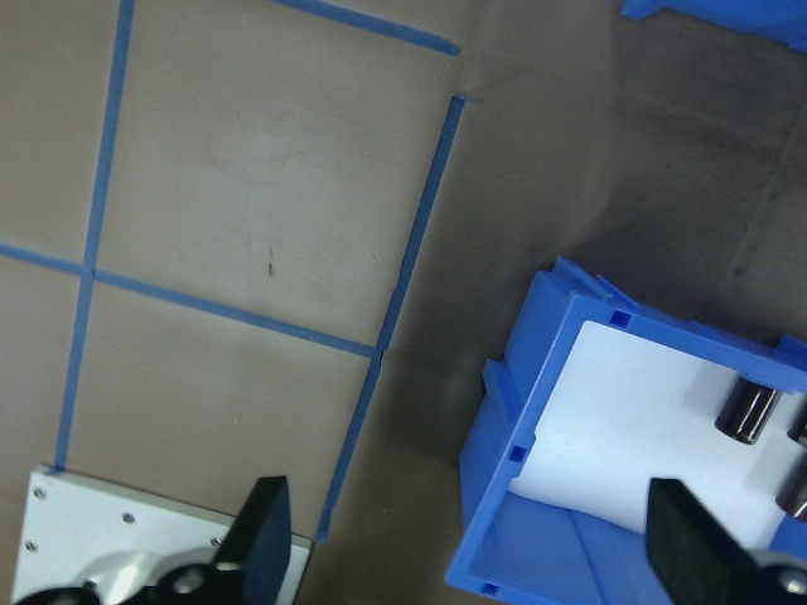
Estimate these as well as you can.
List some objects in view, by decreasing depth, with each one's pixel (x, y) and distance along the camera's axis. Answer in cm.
1. black cylinder: [748, 409]; 44.5 cm
2. blue plastic bin: [513, 548]; 40.8 cm

